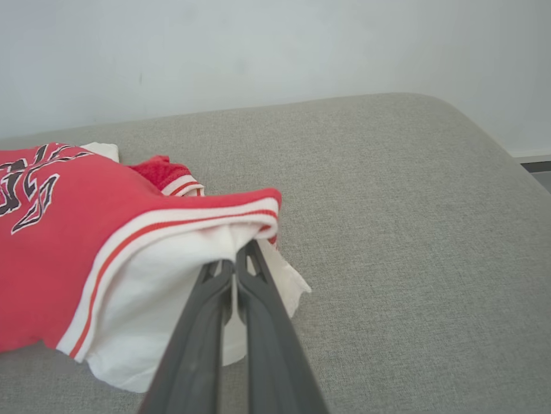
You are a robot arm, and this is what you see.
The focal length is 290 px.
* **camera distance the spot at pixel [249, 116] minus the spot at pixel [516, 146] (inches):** -13.9
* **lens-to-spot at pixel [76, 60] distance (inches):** 18.8
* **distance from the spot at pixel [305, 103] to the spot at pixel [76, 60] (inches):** 15.8
